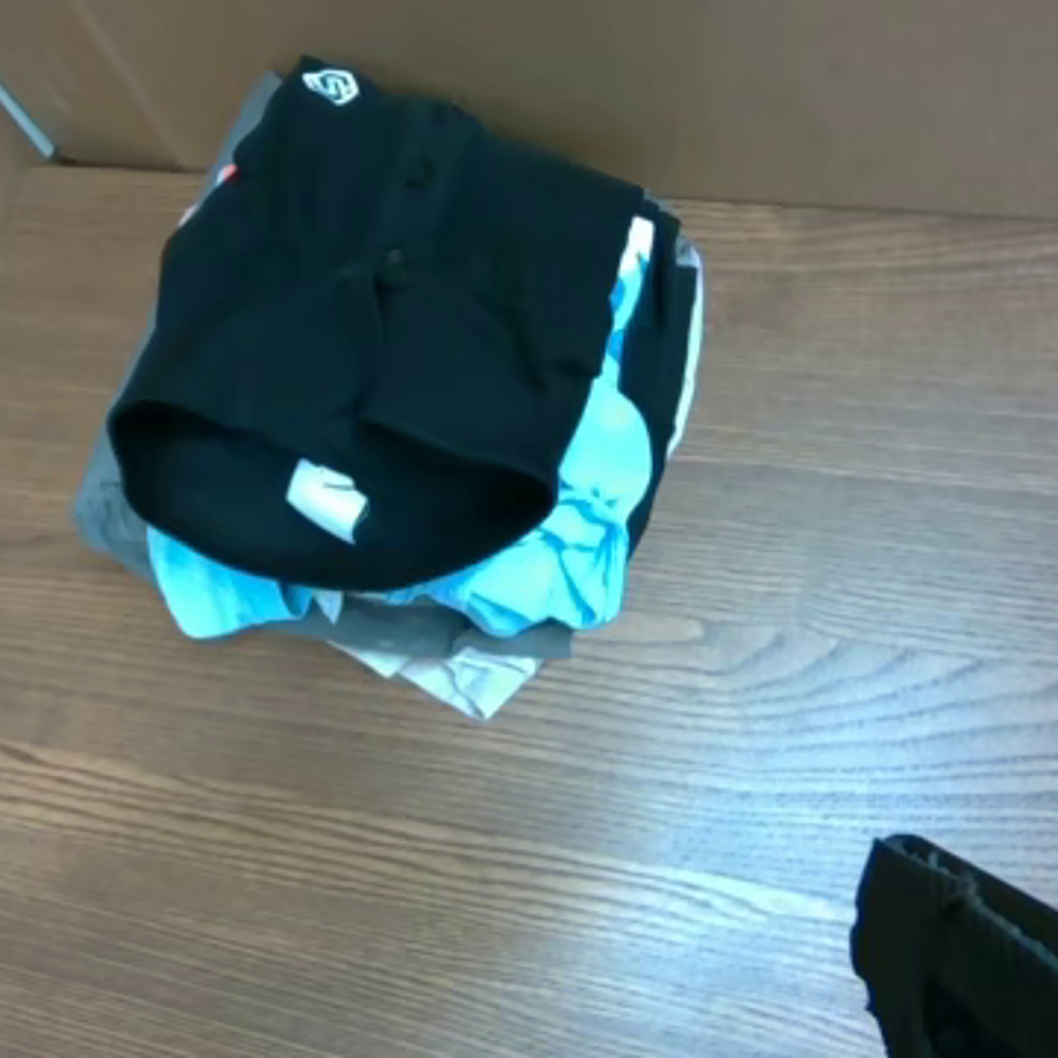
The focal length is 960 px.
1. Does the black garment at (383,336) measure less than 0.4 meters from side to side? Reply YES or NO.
YES
